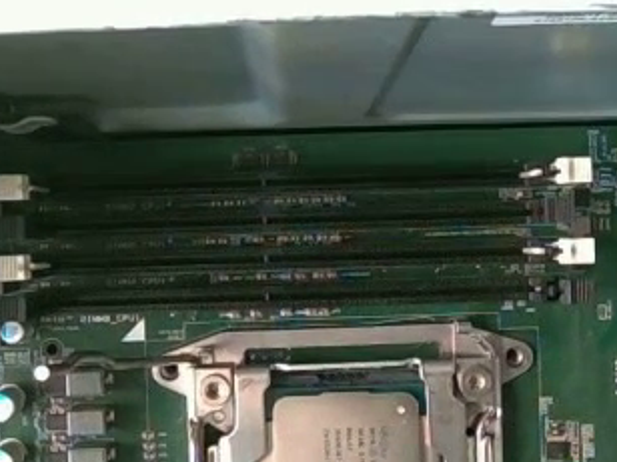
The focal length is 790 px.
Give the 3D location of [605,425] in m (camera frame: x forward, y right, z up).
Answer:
(0.217, 0.082, -0.054)

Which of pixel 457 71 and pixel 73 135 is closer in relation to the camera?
pixel 457 71

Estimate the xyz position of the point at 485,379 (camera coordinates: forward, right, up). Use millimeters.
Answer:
(210, 47, -39)

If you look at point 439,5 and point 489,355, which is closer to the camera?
point 439,5

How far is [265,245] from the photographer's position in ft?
0.707

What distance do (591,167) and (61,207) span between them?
14.0 cm

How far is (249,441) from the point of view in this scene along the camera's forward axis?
208 millimetres

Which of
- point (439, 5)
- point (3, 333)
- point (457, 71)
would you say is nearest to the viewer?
point (439, 5)

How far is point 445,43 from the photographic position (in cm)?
13.1

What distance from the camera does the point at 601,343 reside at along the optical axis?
0.714ft

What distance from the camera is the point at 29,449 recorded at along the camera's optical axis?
0.216m

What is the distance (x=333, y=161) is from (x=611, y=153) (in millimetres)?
77

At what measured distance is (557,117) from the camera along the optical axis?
20.7 centimetres

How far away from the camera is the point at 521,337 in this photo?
0.217 metres

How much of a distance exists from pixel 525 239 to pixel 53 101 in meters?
0.127

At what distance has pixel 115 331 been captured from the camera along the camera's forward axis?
216 mm

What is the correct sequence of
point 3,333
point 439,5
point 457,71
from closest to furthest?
1. point 439,5
2. point 457,71
3. point 3,333

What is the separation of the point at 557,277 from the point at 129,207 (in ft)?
0.381

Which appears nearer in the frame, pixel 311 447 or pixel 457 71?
pixel 457 71

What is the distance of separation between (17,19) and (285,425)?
15.8 cm

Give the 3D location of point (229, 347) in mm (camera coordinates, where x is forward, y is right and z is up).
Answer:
(215, -21, -31)

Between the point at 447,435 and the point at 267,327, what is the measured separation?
5.6 cm

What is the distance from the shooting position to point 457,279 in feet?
0.705
